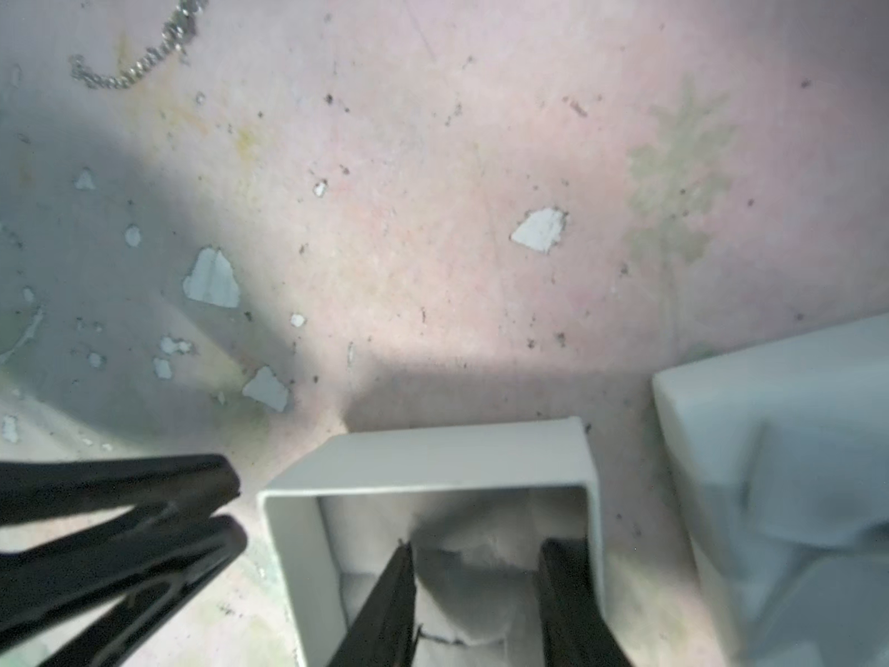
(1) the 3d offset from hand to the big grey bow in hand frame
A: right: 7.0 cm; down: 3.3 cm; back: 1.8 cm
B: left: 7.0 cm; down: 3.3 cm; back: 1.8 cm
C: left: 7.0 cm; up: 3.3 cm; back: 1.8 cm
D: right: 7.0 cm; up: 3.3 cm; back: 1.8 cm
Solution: D
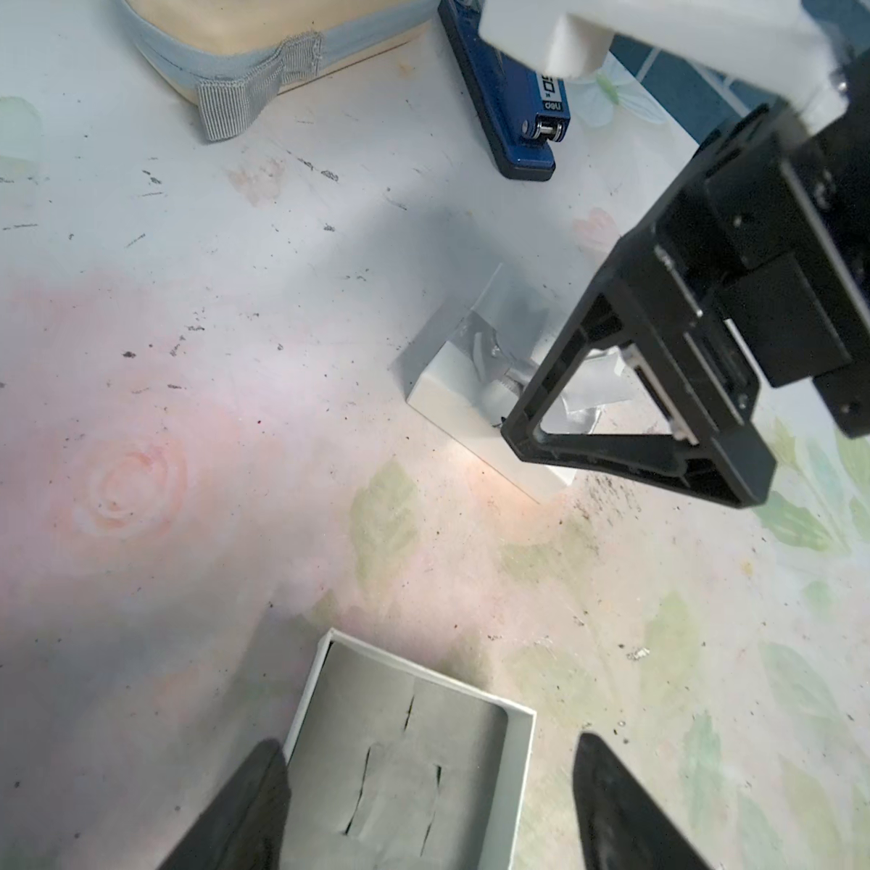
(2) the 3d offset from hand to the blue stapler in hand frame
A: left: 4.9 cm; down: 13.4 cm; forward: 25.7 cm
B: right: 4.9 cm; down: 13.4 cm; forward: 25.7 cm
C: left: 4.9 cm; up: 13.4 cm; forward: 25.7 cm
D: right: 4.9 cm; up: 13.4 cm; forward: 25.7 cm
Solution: D
